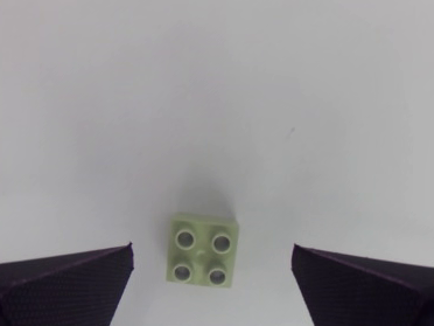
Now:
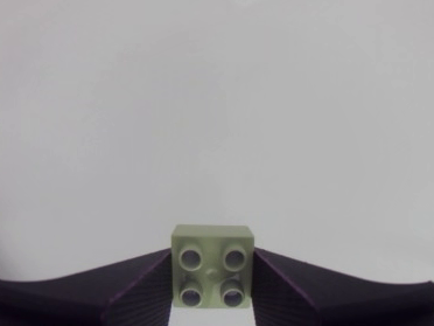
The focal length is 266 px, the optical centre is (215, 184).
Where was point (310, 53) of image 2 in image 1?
out of view
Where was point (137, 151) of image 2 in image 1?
[112, 89]
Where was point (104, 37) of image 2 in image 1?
out of view
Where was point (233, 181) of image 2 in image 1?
[264, 134]
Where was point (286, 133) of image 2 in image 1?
[341, 68]
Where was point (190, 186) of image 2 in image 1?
[194, 141]
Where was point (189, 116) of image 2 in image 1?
[194, 36]
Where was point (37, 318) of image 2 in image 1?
on the gripper
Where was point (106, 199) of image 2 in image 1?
[66, 164]
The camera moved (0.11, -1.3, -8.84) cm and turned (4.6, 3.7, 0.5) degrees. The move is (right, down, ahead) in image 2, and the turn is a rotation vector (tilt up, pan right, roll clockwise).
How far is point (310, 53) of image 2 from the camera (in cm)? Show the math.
Same point in image 1: out of view, so can't triangulate
Depth ≈ 24.3 cm
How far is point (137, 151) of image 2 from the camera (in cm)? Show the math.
Same point in image 1: (112, 89)
Lens distortion: too large to triangulate
Depth ≈ 22.3 cm
